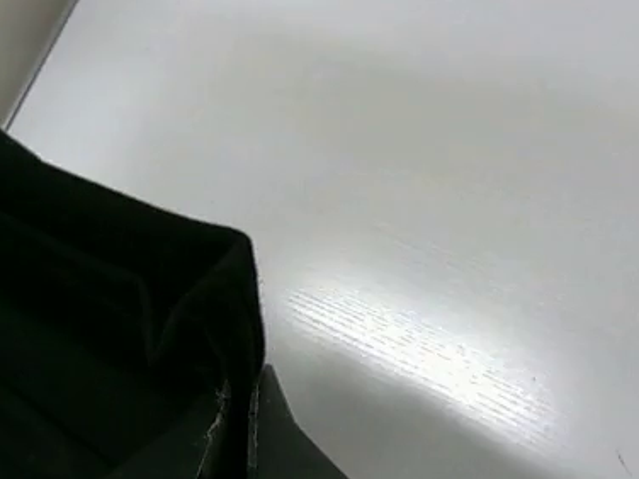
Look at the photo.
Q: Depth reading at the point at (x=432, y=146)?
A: 21.0 inches
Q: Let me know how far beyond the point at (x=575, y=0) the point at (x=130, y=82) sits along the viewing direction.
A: 7.2 inches
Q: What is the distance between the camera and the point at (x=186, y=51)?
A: 27.0 inches
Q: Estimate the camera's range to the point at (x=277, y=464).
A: 3.4 inches
